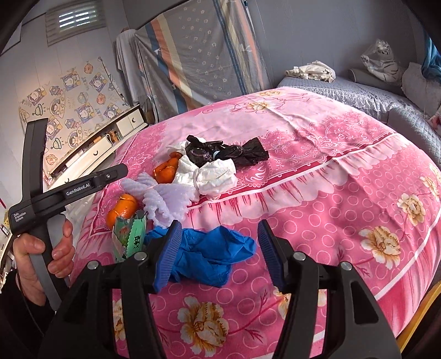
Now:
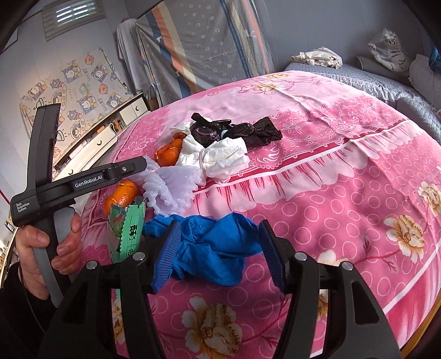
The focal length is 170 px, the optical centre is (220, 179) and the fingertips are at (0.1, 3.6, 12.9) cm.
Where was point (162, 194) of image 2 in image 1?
[160, 208]
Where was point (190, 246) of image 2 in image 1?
[185, 253]
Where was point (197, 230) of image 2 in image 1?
[190, 240]
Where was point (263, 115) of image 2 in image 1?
[253, 135]
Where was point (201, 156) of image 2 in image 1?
[195, 176]
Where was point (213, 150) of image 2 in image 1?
[206, 170]
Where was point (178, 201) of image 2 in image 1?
[174, 215]
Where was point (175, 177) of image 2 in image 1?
[171, 193]
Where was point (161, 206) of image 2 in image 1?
[159, 219]
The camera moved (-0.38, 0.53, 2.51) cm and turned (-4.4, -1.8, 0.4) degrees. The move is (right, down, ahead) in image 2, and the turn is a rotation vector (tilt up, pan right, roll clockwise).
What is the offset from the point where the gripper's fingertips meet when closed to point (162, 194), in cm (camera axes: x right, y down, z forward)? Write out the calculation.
Same point in image 1: (160, 208)
Lens distortion: small
With the camera's turn undone = (160, 208) rotated by (4.4, 1.8, -0.4) degrees = (167, 195)
Disparity in x = 167 − 162 = 5 px, too small to triangulate
Depth ≈ 14.5 cm
Right of the camera ≈ -5.2 cm
Down from the camera ≈ 1.3 cm
From the fingertips = (right, down, depth) − fingertips = (-5.2, 1.3, 14.5) − (0.1, 3.6, 12.9) = (-5.3, -2.3, 1.6) cm
Between the fingers? no
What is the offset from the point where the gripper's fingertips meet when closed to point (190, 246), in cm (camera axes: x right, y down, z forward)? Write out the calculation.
Same point in image 1: (185, 253)
Lens distortion: small
With the camera's turn undone = (185, 253) rotated by (4.4, 1.8, -0.4) degrees = (192, 238)
Disparity in y = 238 − 246 = -8 px, too small to triangulate
Depth ≈ 11.4 cm
Right of the camera ≈ -2.1 cm
Down from the camera ≈ 4.8 cm
From the fingertips = (right, down, depth) − fingertips = (-2.1, 4.8, 11.4) − (0.1, 3.6, 12.9) = (-2.2, 1.2, -1.5) cm
Between the fingers? maybe
